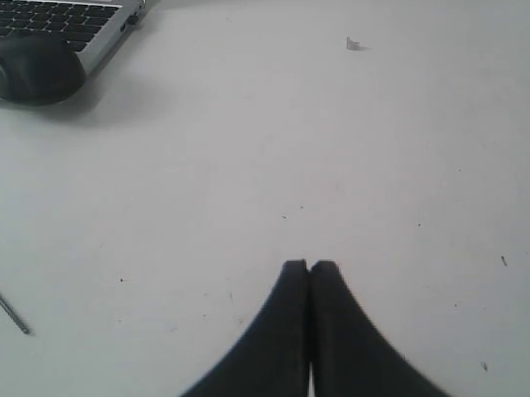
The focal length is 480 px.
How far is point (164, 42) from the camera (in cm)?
50.3
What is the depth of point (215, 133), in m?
0.384
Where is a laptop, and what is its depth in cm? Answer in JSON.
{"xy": [63, 2], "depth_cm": 51.4}
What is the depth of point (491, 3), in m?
0.629
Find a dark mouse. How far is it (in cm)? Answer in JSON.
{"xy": [33, 69], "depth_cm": 36.6}
